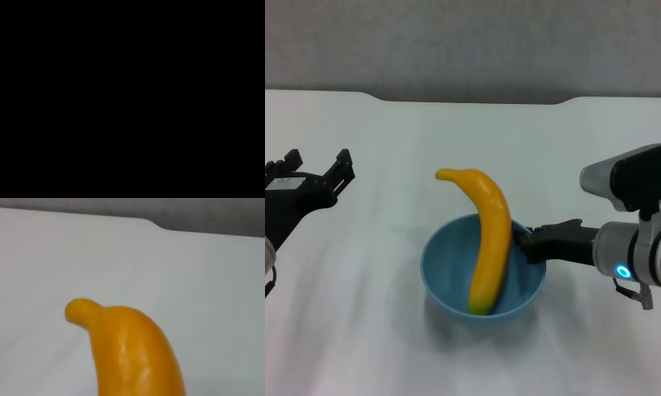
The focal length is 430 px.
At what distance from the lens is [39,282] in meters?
0.508

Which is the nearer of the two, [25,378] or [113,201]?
[25,378]

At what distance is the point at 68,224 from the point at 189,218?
179 millimetres

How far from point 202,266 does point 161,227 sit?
121 mm

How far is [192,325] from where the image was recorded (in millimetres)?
384

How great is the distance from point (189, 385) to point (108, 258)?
0.243 m

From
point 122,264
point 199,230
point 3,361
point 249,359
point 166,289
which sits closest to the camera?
point 249,359

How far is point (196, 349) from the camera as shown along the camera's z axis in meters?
0.356

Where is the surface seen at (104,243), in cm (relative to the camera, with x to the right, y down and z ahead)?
(-3.6, -7.0, 55.9)

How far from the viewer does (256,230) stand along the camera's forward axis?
52.3cm

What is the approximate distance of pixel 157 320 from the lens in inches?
15.75

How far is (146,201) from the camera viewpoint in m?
0.585

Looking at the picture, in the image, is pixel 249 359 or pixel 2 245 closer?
pixel 249 359

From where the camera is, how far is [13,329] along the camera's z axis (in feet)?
1.420

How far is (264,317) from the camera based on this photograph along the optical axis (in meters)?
0.374

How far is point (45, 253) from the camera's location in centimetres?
56.9

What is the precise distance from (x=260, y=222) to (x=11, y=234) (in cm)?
36.0

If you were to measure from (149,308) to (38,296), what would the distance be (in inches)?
5.44

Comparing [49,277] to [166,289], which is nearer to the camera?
[166,289]

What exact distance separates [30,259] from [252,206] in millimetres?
284

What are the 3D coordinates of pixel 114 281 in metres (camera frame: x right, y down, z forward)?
(-0.020, -0.018, 0.475)

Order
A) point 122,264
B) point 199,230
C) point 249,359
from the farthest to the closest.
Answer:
point 199,230 → point 122,264 → point 249,359

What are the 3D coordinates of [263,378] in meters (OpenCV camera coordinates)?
(0.096, 0.060, 0.316)
